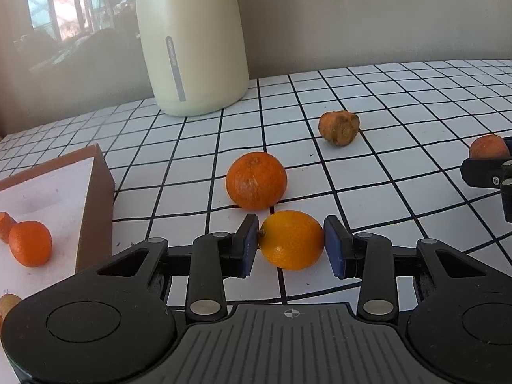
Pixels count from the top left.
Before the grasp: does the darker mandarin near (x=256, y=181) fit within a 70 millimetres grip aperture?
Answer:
yes
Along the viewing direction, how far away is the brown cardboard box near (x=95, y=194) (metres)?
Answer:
0.179 metres
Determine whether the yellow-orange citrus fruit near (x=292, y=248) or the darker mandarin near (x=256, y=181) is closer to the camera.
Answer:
the yellow-orange citrus fruit
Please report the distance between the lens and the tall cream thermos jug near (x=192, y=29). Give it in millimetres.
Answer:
295 millimetres
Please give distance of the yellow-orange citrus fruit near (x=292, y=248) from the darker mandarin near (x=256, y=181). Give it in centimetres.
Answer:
6.8 centimetres
